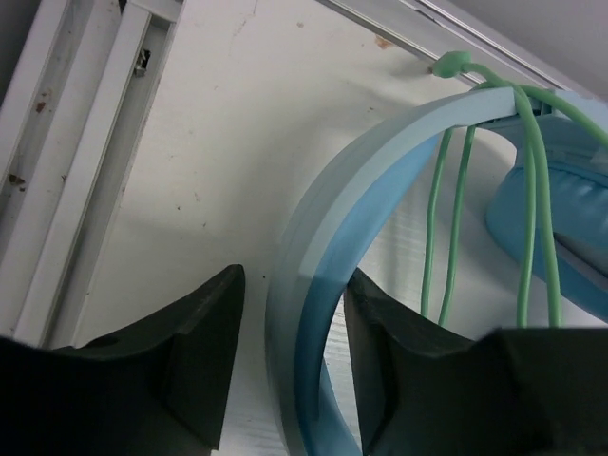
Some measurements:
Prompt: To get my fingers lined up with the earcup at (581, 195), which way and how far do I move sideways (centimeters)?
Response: 11 right

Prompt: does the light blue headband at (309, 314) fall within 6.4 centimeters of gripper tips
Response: yes

